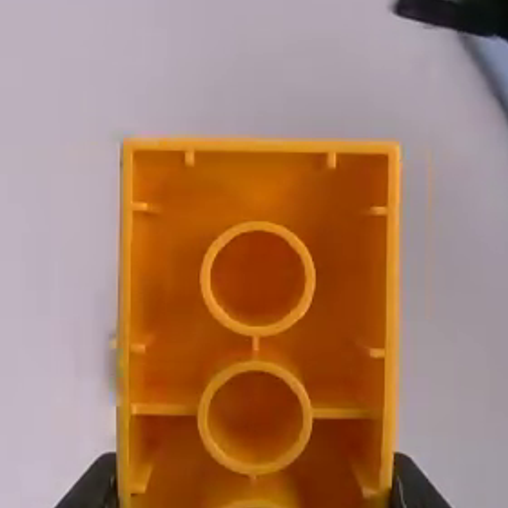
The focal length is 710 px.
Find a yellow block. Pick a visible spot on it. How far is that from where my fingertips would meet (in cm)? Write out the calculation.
Where the fingertips would meet: at (244, 496), depth ≈ 9.5 cm
Yellow block: at (258, 340), depth ≈ 8.9 cm
Forward = object depth - fingertip depth = 8.9 - 9.5 = -0.6 cm
Right of the fingertips ≈ 0.2 cm
Down from the fingertips ≈ -2.2 cm
Straight-line distance = sqrt(forward^2 + right^2 + down^2) = sqrt((-0.6)^2 + 0.2^2 + (-2.2)^2) = 2.3 cm
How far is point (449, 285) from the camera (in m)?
0.469
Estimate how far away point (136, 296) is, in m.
0.088
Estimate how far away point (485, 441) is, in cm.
43.3
